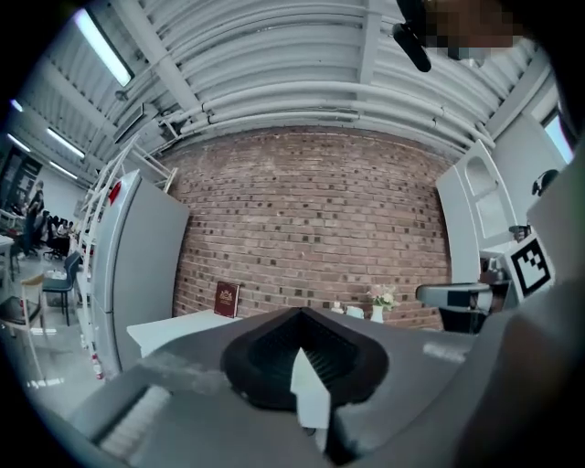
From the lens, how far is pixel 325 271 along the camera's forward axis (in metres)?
0.827

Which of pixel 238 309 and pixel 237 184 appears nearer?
pixel 238 309

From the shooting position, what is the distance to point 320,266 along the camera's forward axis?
33.07 inches

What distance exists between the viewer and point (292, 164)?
1.064 m

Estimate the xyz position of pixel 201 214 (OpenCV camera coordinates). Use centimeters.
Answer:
(-82.4, -19.2, 106.0)

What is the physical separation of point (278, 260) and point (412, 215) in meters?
1.035

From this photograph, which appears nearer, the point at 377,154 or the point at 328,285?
the point at 328,285

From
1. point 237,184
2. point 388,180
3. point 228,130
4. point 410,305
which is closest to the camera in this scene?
point 410,305

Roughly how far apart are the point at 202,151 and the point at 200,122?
0.336 meters

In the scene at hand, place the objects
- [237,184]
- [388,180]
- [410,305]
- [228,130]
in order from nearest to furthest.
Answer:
1. [410,305]
2. [388,180]
3. [237,184]
4. [228,130]

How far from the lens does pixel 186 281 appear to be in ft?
3.007

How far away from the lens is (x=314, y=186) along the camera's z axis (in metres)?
0.988

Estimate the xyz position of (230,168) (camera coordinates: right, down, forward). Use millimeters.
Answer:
(-611, -638, 1150)

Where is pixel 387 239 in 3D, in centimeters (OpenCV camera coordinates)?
(61.3, 2.5, 82.4)

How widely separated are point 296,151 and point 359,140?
61.0 cm

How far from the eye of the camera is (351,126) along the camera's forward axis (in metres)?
1.119

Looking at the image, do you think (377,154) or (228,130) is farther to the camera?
(228,130)

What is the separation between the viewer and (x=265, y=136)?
1214 millimetres

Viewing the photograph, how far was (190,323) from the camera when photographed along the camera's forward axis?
1.802 feet

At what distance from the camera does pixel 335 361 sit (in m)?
0.063

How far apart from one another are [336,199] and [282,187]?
0.414 meters

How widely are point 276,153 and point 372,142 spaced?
910mm

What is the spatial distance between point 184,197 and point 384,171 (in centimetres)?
187.7
